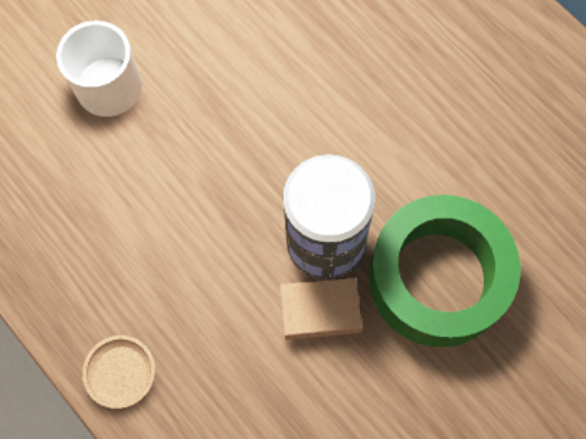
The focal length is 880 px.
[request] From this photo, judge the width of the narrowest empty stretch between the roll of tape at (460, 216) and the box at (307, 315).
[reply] 1.2 centimetres.
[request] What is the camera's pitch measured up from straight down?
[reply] 17°.
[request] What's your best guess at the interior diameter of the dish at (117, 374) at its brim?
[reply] 5.2 centimetres.
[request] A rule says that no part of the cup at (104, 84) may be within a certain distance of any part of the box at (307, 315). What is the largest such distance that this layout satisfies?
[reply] 21.3 centimetres.
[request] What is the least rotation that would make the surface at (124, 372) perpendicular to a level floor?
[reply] 90°.
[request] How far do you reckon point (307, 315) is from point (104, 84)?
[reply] 25.2 centimetres.
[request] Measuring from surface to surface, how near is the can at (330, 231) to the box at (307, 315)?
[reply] 0.4 centimetres.
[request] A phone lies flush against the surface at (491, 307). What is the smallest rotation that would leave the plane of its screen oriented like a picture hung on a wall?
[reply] 90°.
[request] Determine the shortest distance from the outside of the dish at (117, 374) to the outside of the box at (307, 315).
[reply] 10.6 centimetres.
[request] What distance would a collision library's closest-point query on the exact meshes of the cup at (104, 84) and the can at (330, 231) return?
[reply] 17.9 centimetres.
